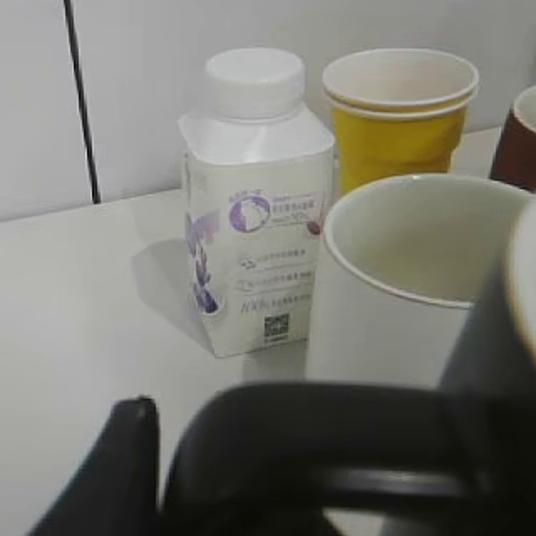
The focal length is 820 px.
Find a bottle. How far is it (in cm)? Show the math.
Location: (258, 153)
Edge pixels: (252, 48), (268, 346)
Span in pixels = sqrt((268 - 252)**2 + (346 - 48)**2) = 298 px
Real span ~ 12.4 cm
Depth = focal length * real span / span in pixels = 820 * 12.4 / 298 = 34.1 cm
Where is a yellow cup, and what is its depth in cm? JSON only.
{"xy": [401, 101], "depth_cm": 36.6}
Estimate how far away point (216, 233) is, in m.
0.325
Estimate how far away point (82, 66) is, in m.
0.445
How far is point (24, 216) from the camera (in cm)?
47.8
